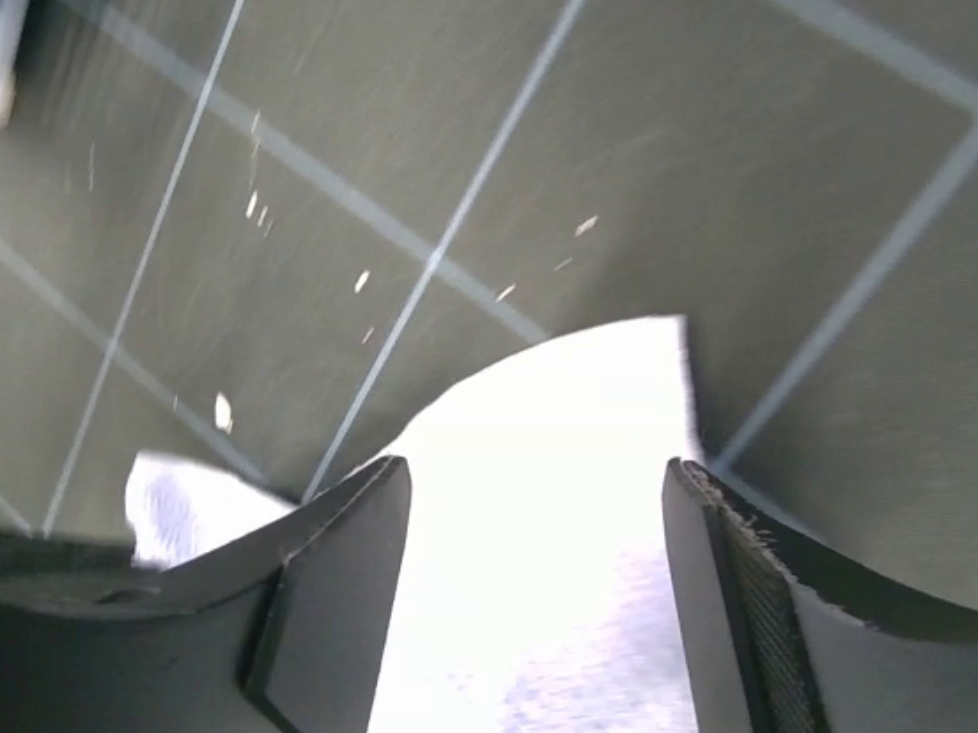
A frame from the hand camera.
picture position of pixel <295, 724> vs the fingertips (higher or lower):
lower
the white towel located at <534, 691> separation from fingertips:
3.8 inches
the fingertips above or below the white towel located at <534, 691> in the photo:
above
